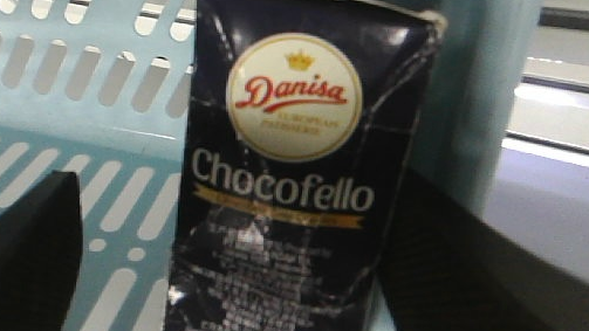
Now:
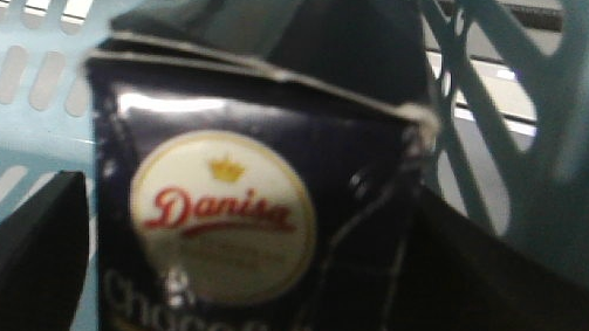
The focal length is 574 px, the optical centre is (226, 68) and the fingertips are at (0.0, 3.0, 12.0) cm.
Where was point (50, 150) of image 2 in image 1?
[50, 130]
